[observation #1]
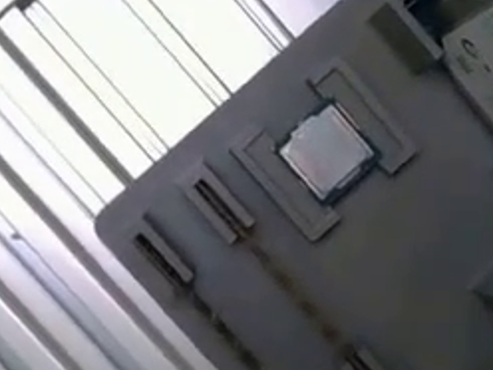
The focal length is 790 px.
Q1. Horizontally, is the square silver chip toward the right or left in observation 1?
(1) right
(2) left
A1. (1)

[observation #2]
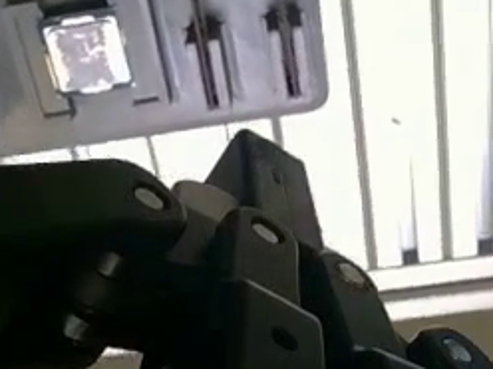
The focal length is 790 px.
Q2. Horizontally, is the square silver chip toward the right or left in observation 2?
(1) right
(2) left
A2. (2)

